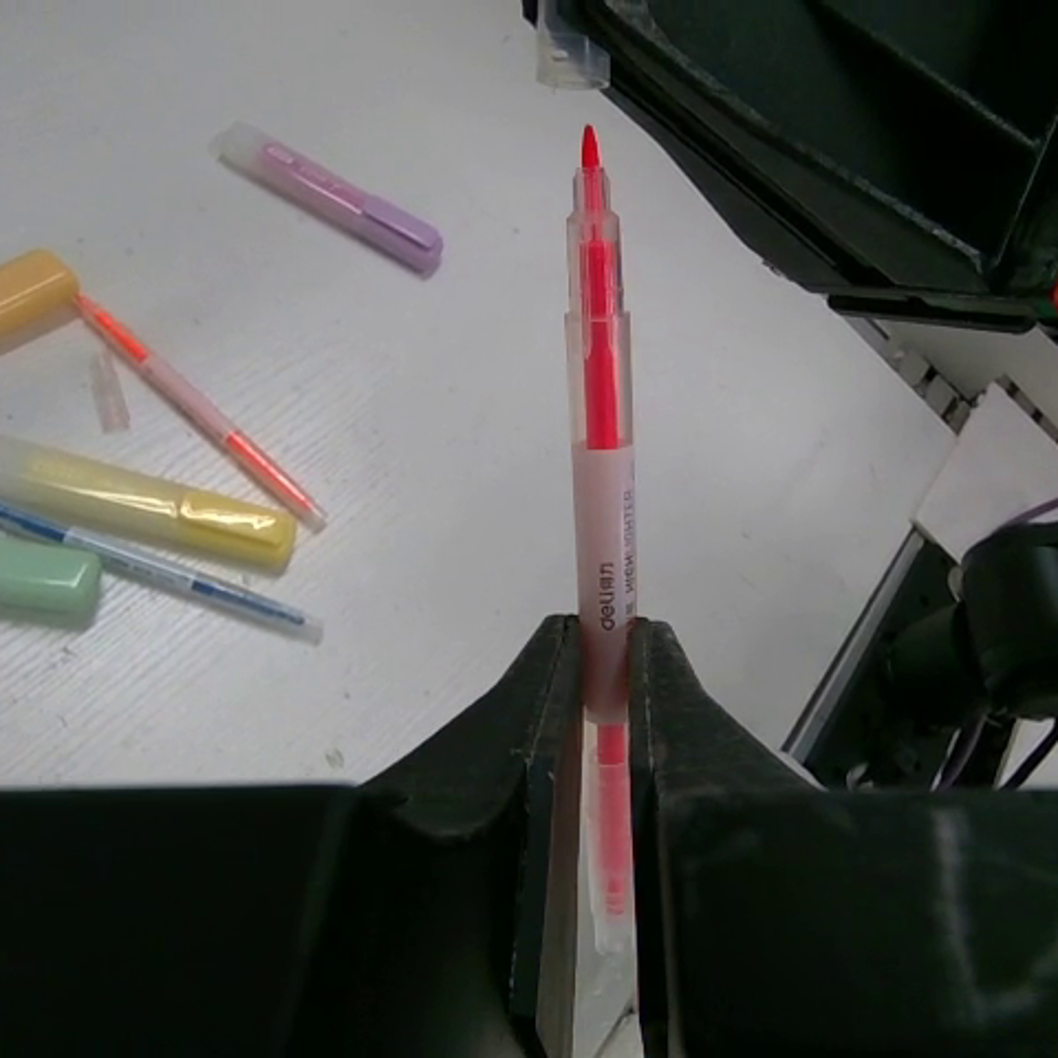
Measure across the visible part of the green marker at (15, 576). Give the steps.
True size ≈ 2.5 cm
Edge pixels: (11, 611), (21, 541)
Apparent size = √((21 − 11)² + (611 − 541)²) = 71 px
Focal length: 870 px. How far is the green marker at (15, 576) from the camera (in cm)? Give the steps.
Depth = focal length × true size / apparent size = 870 × 2.5 / 71 = 30.6 cm
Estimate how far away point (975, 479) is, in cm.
62.5
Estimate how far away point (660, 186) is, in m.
0.59
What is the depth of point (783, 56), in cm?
12.4
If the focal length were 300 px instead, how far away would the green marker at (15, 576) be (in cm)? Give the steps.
Depth = focal length × true size / apparent size = 300 × 2.5 / 71 = 10.6 cm
